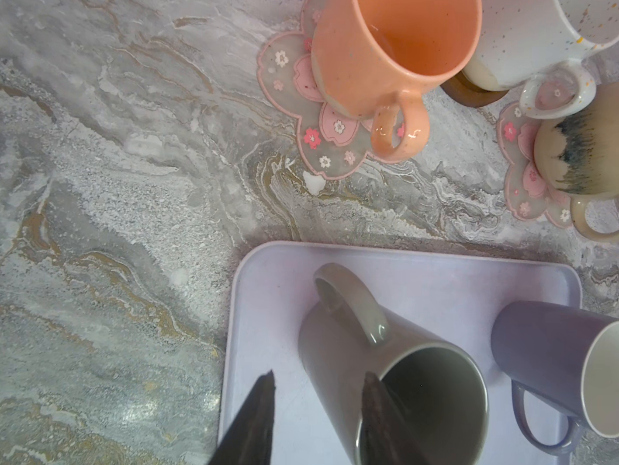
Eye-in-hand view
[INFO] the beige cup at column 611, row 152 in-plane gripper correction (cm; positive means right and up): +25, +3
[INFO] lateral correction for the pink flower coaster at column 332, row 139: right
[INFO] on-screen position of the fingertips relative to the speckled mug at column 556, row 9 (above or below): below
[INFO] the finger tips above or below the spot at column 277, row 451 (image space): above
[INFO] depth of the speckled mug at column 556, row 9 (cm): 20
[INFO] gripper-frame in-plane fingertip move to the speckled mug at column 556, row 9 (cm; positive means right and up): +16, +12
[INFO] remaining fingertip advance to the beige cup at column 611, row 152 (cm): 18
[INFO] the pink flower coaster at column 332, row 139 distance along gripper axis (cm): 19
